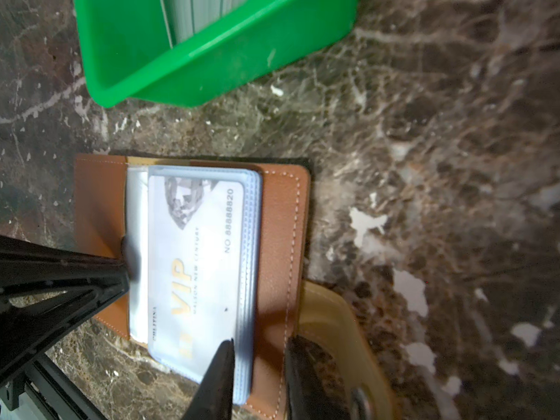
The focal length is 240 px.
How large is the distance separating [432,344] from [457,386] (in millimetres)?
13

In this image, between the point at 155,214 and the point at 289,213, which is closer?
the point at 289,213

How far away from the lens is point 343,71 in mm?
86

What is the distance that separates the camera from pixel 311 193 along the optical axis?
0.09 meters

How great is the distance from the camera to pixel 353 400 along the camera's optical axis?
0.09 m

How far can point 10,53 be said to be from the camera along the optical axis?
18.2 centimetres

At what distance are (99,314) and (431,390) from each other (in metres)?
0.18

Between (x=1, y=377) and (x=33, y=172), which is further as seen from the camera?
(x=33, y=172)

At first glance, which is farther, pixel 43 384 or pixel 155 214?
pixel 43 384

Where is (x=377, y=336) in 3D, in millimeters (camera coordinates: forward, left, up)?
(86, -34, -42)

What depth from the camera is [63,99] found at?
15.6cm

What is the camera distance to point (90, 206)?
0.14 metres

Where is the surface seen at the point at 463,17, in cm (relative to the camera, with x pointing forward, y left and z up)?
(7.3, -5.1, 5.1)

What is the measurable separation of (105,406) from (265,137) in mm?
216

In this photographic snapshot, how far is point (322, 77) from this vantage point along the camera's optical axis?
8.8 centimetres

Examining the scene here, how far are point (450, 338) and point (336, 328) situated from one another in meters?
0.03

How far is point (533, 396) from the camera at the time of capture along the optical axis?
7.1cm
